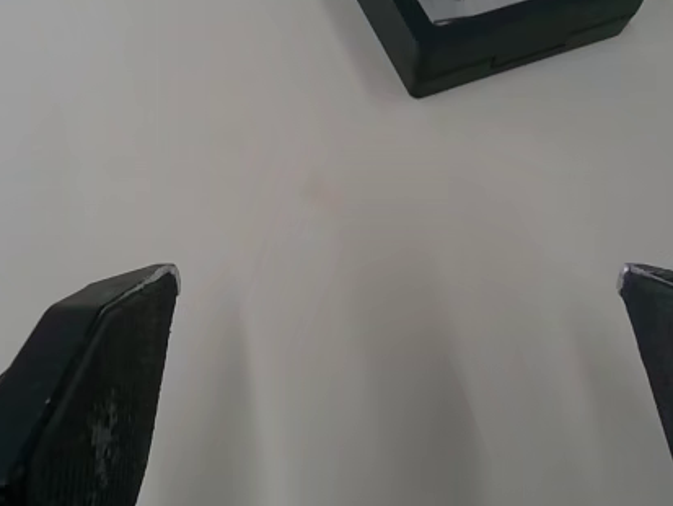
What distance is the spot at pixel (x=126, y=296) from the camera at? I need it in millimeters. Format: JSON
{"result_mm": 82}
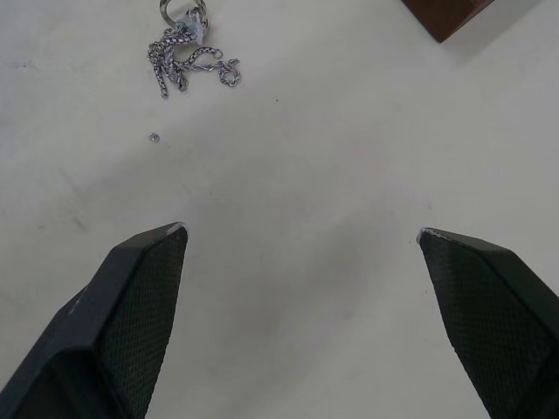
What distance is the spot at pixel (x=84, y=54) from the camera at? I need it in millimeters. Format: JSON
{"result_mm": 150}
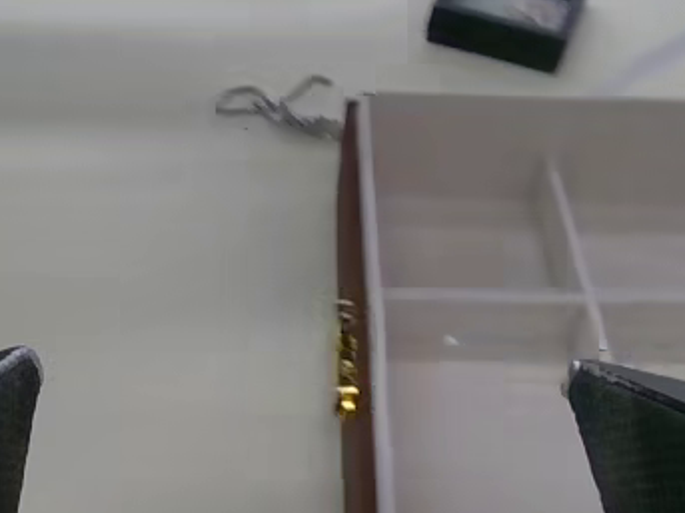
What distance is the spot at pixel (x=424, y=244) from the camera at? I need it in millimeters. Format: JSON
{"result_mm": 318}
